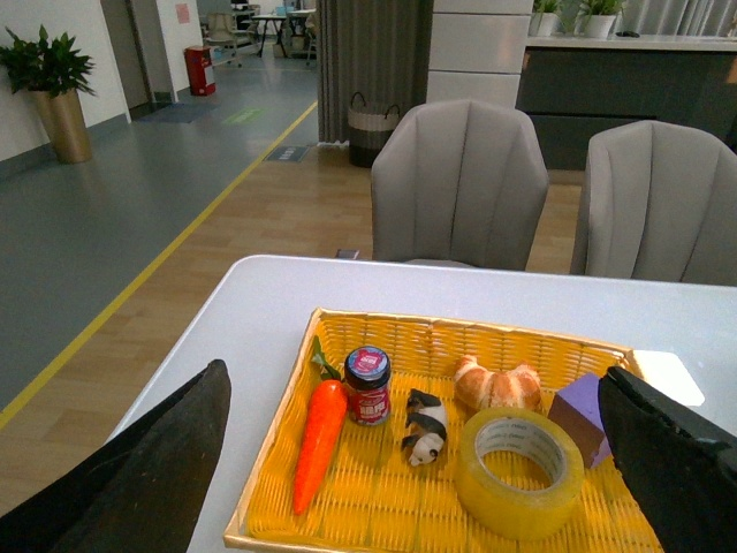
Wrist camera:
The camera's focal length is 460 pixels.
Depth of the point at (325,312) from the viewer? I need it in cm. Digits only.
56.5
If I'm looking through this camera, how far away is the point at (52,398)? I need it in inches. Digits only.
59.8
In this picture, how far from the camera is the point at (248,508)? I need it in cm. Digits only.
35.7
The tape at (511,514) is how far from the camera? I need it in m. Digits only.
0.379
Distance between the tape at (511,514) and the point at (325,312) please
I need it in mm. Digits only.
297
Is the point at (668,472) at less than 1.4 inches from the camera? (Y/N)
N.
